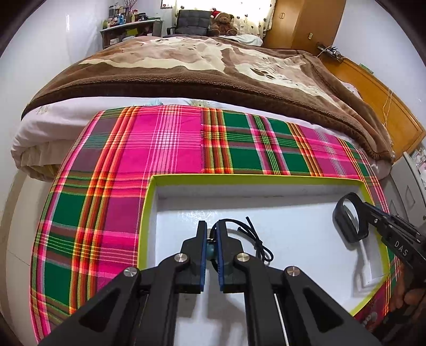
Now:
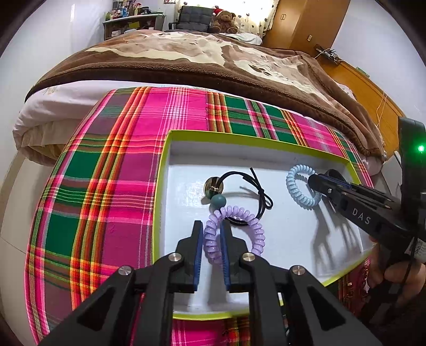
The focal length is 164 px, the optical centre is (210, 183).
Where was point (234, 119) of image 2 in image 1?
[233, 143]
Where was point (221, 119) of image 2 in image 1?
[219, 145]
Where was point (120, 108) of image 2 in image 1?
[106, 137]
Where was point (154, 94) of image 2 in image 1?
[142, 117]
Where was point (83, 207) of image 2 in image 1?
[73, 258]
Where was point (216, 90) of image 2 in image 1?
[215, 103]
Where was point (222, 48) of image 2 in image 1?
[222, 51]
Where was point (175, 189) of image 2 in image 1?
[164, 242]
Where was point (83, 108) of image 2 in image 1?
[76, 129]
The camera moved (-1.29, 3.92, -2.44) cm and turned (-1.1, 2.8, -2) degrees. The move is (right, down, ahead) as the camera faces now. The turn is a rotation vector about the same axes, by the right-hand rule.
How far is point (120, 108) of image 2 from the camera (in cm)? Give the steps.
Same point in image 1: (106, 137)
Lens distortion: too large to triangulate
Estimated depth ≈ 19.3 cm
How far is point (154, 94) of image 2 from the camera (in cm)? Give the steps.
Same point in image 1: (142, 117)
Lens distortion: too large to triangulate
Estimated depth ≈ 22.1 cm
